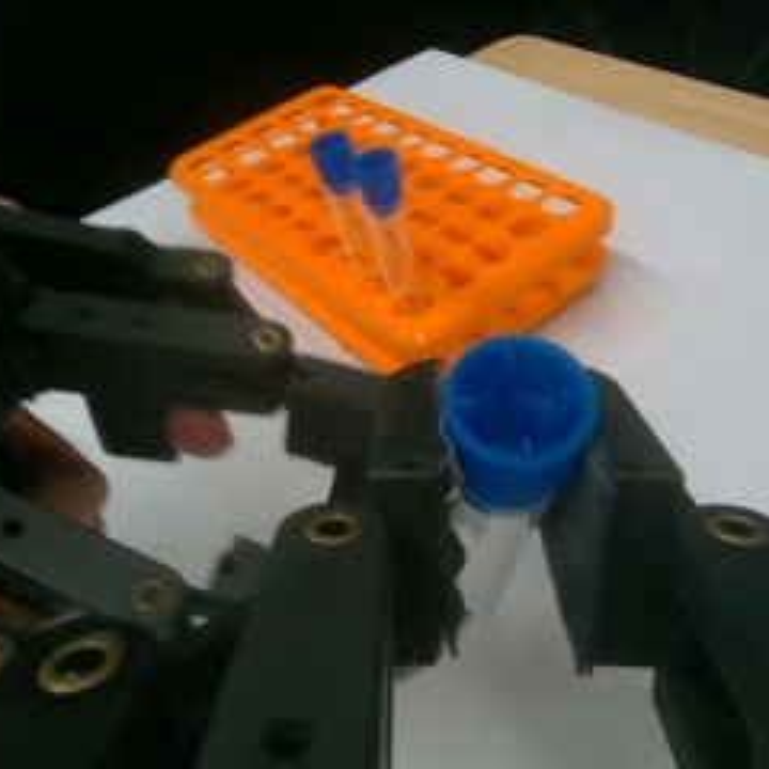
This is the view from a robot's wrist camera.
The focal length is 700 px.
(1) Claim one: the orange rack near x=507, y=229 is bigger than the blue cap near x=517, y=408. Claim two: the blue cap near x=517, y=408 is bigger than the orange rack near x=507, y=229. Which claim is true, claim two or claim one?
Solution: claim one
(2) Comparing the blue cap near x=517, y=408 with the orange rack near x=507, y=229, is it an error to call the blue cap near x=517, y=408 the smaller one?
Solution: no
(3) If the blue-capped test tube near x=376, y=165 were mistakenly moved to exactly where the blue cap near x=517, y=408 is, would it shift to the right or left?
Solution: right
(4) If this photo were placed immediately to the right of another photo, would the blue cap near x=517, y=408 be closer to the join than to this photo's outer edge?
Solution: no
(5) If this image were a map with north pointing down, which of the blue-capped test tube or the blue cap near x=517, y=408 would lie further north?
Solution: the blue cap
